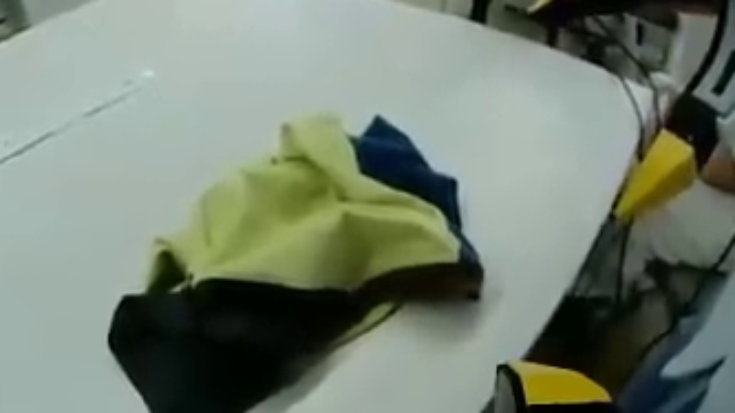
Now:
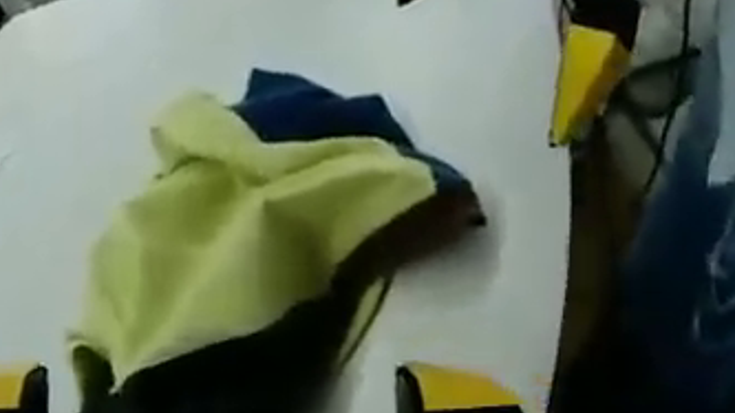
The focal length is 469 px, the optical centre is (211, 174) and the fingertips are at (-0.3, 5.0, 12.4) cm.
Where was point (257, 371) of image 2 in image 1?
[283, 319]
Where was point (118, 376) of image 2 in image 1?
[195, 276]
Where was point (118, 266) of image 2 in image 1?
[219, 209]
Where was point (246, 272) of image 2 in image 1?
[310, 252]
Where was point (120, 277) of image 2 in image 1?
[219, 217]
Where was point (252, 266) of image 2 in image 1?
[316, 250]
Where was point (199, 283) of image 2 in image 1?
[275, 245]
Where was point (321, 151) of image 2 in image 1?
[395, 198]
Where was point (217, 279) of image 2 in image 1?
[289, 247]
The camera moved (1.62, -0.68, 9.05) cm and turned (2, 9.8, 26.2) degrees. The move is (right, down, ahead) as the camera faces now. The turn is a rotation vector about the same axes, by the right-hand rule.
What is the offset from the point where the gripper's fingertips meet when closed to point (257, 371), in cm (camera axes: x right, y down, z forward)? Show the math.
In image 1: (283, 319)
Lens distortion: too large to triangulate
Depth ≈ 18.8 cm
Right of the camera ≈ 2.0 cm
Down from the camera ≈ 8.4 cm
From the fingertips = (right, down, depth) - fingertips = (2.0, 8.4, 18.8) - (-0.3, 5.0, 12.4) = (2.3, 3.4, 6.4) cm
If I closed now, would that point be between the fingertips? no
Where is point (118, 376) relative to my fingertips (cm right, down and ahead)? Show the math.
In image 1: (195, 276)
Lens distortion: too large to triangulate
Depth ≈ 18.9 cm
Right of the camera ≈ -4.1 cm
Down from the camera ≈ 8.9 cm
From the fingertips = (right, down, depth) - fingertips = (-4.1, 8.9, 18.9) - (-0.3, 5.0, 12.4) = (-3.8, 3.9, 6.5) cm
If I closed now, would that point be between the fingertips? no
